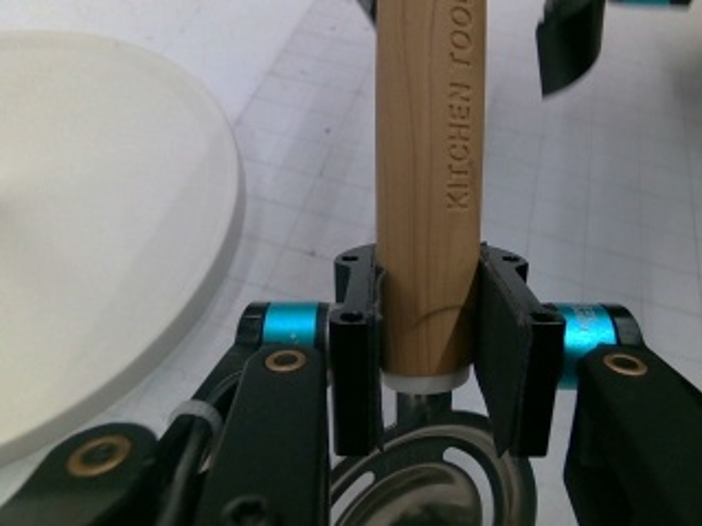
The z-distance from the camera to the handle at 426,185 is 8.2 centimetres.
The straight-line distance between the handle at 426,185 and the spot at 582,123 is 19.3 centimetres.
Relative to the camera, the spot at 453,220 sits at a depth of 8.1 centimetres.
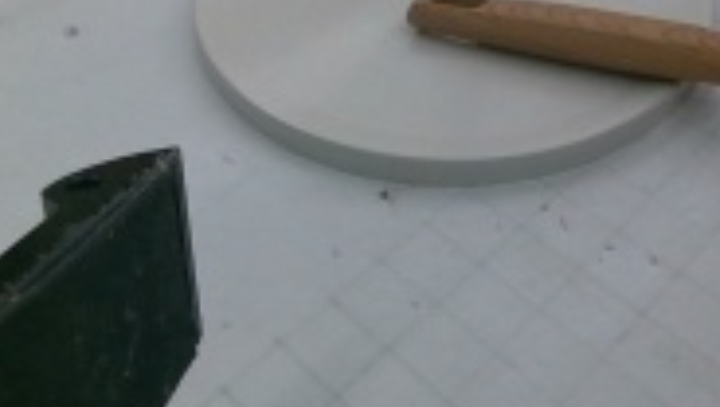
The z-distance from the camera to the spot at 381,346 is 24.8 centimetres.
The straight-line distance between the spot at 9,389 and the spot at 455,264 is 20.4 centimetres.
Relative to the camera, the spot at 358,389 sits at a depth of 24.0 centimetres.
